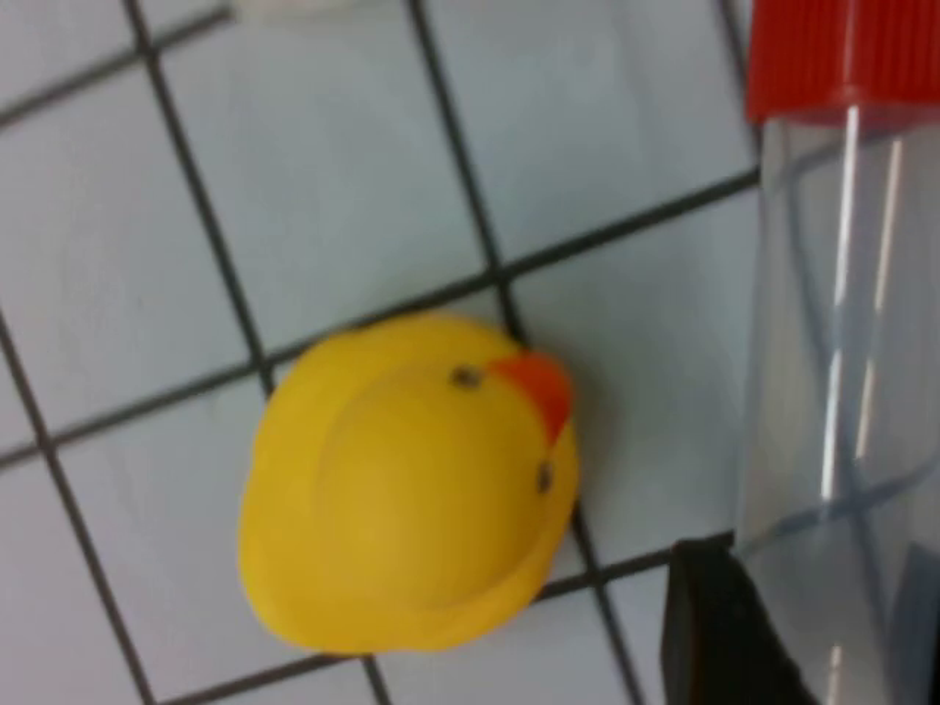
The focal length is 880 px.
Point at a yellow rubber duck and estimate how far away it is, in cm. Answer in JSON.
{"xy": [413, 486], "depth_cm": 10.2}
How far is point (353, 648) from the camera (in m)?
0.126
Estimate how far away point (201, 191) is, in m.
0.145
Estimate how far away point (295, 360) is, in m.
0.147
